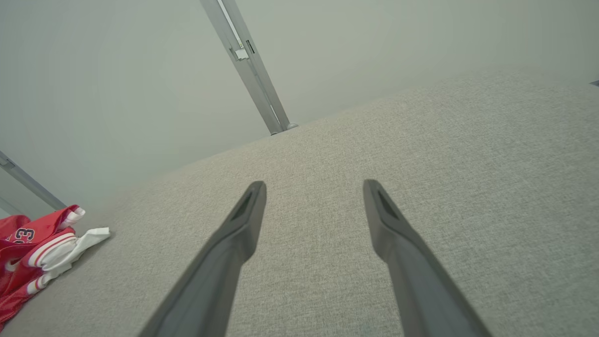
1. what is distance of point (x=451, y=151) to the camera
Give it in meters.
0.251 m
2. What's the distance from my viewpoint to point (x=139, y=106)? Give it in meters.
0.686 m
3. Give the depth of point (x=266, y=128) relative to the camera. Give it in meters.
0.737 m
4. the depth at point (x=268, y=332)? Give it in meters.
0.182 m
